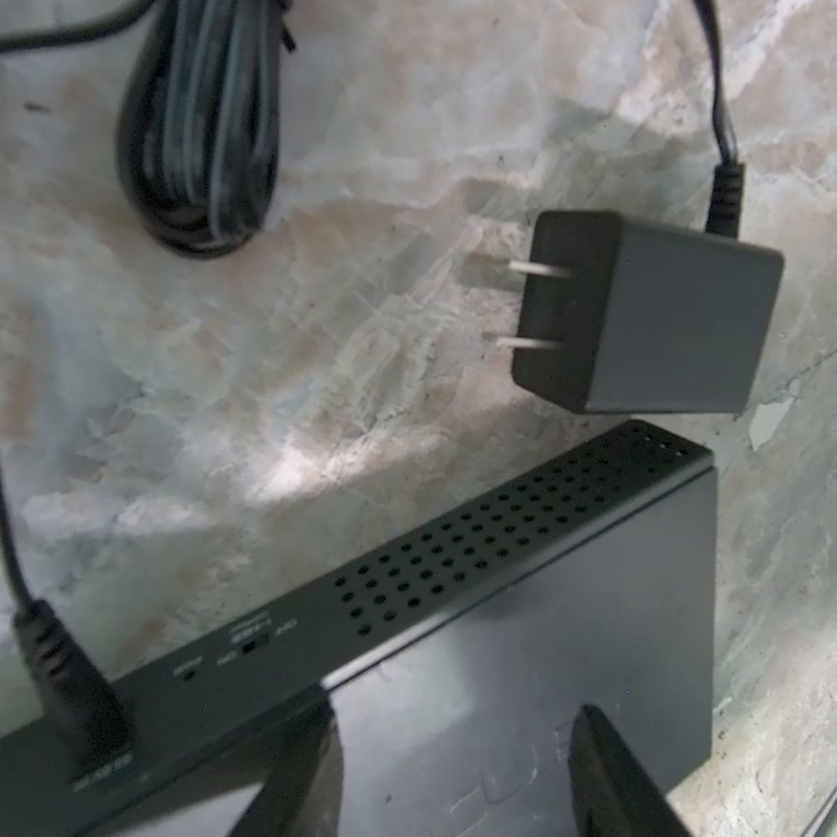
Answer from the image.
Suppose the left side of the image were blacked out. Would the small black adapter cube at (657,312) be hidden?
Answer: no
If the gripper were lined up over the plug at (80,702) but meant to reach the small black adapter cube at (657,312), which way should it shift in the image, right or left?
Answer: right
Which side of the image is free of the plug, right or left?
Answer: right
